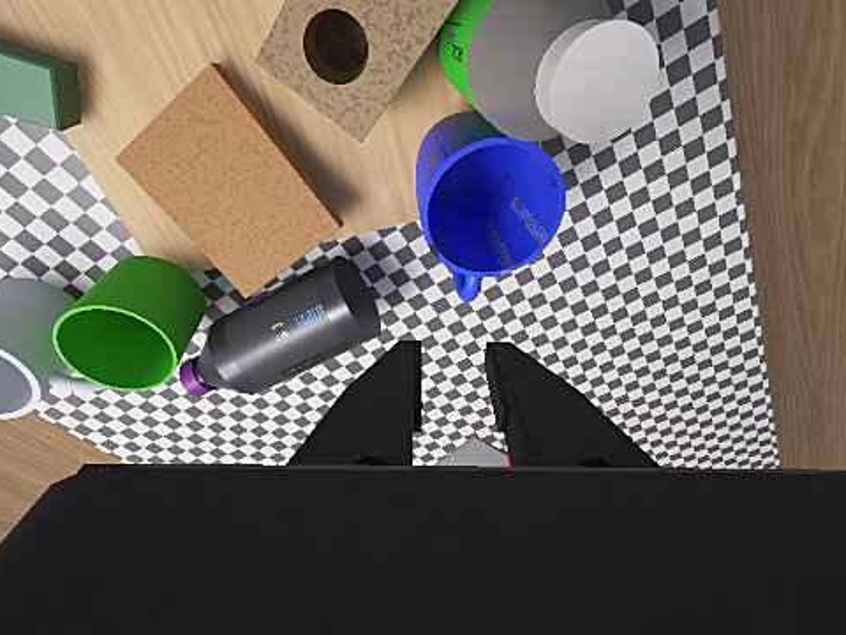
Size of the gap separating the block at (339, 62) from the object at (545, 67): 0.5 centimetres
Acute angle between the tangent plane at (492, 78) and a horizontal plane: 68°
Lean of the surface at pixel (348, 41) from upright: 90°
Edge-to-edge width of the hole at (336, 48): 2.8 centimetres
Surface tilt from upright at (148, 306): 0°
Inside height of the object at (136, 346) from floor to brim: 6.1 centimetres
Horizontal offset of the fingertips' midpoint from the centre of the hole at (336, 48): 7.2 centimetres
